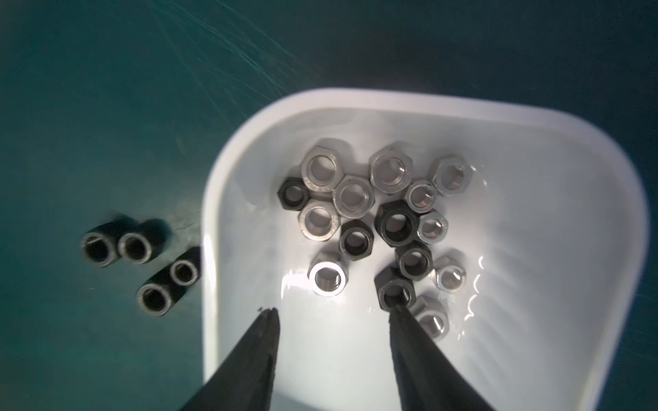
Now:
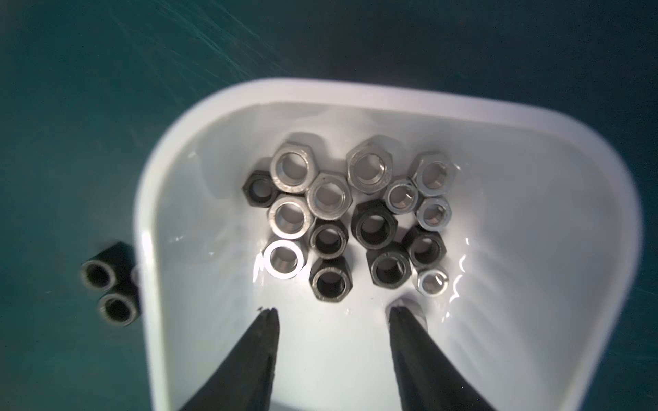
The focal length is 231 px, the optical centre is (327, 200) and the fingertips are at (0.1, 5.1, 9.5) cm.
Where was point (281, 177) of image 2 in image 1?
[310, 178]
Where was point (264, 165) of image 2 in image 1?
[296, 171]
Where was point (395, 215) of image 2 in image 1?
[416, 213]
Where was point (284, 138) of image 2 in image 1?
[314, 144]
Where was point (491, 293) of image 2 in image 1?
[510, 289]
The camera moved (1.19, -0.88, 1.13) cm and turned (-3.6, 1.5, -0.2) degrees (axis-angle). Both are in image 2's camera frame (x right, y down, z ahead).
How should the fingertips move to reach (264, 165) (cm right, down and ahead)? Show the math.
Same point in image 1: (296, 171)
Lens distortion: small
Without the rotation = (296, 171) rotated by (3.6, -1.5, 0.2) degrees = (290, 156)
Parallax in x = 290 - 264 = 26 px
Pixels from centre = 290 - 327 = -37 px
Depth = (focal length × move right - pixels from centre × move ahead) / parallax = (231 × 1.19 - (-37) × 1.13) / 26 = (274.89 - (-41.81)) / 26 = 316.7 / 26 = 12.2 cm
Right of the camera ≈ -3.3 cm
Down from the camera ≈ -1.7 cm
Offset = (right, down, depth) - fingertips = (-3.3, -1.7, 12.2) - (0.1, 5.1, 9.5) = (-3.4, -6.8, 2.7) cm
Is that point where the fingertips would close? no
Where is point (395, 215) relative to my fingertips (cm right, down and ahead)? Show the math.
Same point in image 1: (416, 213)
Lens distortion: small
Without the rotation = (416, 213) rotated by (3.6, -1.5, 0.2) degrees = (409, 199)
Parallax in y = 199 - 215 = -16 px
Pixels from centre = 199 - 200 = -1 px
Depth = (focal length × move down - pixels from centre × move ahead) / parallax = (231 × (-0.88) - (-1) × 1.13) / (-16) = (-203.28 - (-1.13)) / (-16) = -202.15 / (-16) = 12.6 cm
Right of the camera = (x - centre x) × depth / focal length = (395 - 327) × 12.6 / 231 = 3.7 cm
Down from the camera = (y - centre y) × depth / focal length = (215 - 200) × 12.6 / 231 = 0.8 cm
Offset = (right, down, depth) - fingertips = (3.7, 0.8, 12.6) - (0.1, 5.1, 9.5) = (3.6, -4.3, 3.1) cm
Is that point where the fingertips would close? no
